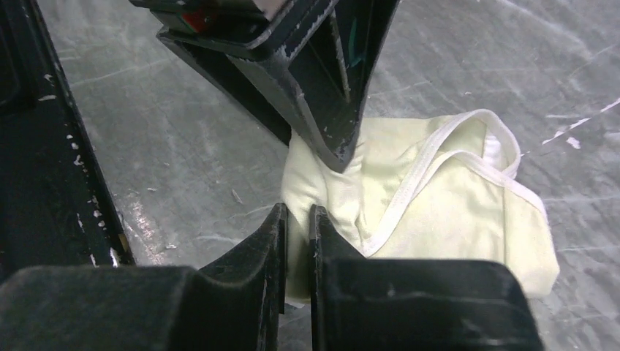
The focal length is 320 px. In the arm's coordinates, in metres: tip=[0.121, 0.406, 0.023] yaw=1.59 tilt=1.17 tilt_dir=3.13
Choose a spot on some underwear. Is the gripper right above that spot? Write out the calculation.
Underwear: at (446, 219)
Going straight down, the gripper lands at: (303, 213)
Gap right in the picture ≈ 0.074 m
Gap up in the picture ≈ 0.000 m
Picture right, in the arm's axes = (cos(yaw), sin(yaw)) = (cos(1.59), sin(1.59)) = (-0.019, 1.000)
Picture up, in the arm's axes = (-sin(yaw), cos(yaw)) = (-1.000, -0.019)
Move = gap right × picture right + gap up × picture up = 0.074 × (-0.019, 1.000) + 0.000 × (-1.000, -0.019) = (-0.001, 0.074) m
Goal = tip + move = (0.121, 0.406) + (-0.001, 0.074) = (0.120, 0.480) m
Length of the move = √((-0.001)² + 0.074²) = 0.074 m
Lined up (within 0.02 m)? 0.074 ≥ 0.02, so no
